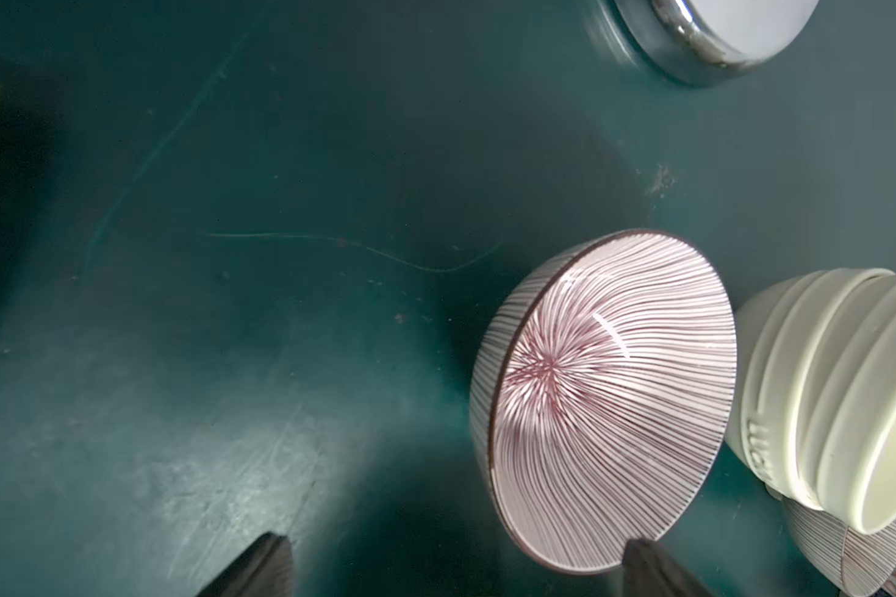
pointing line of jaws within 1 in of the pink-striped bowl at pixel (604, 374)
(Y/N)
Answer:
N
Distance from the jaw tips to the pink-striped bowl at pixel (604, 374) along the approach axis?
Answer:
9.3 cm along the approach axis.
